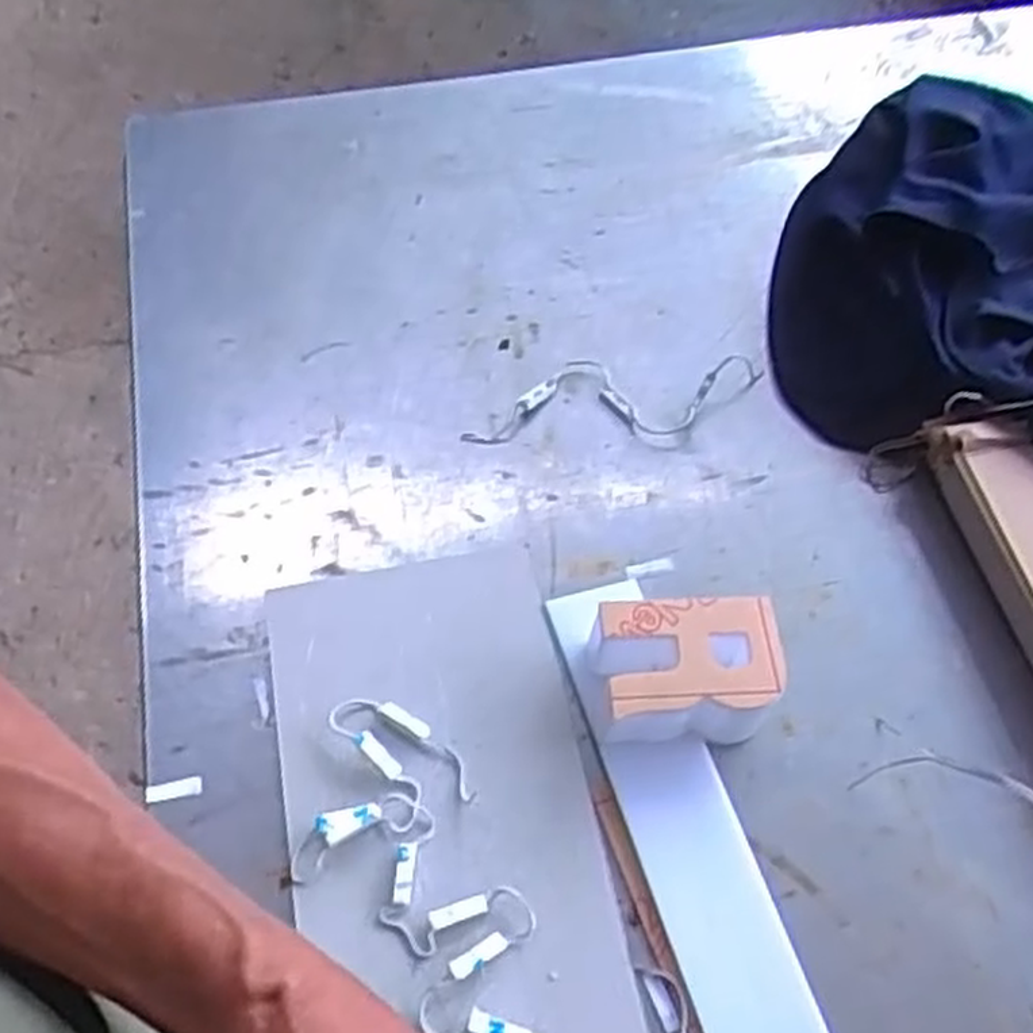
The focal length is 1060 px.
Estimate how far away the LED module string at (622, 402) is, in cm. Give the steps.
Edge pixels: (461, 439), (762, 373)
Physical size ≈ 17.7 cm
Size in the image = √((762 − 461)² + (439 − 373)²) = 308 px
Depth = focal length × physical size ÷ size in the image = 1060 × 17.7 ÷ 308 = 60.9 cm
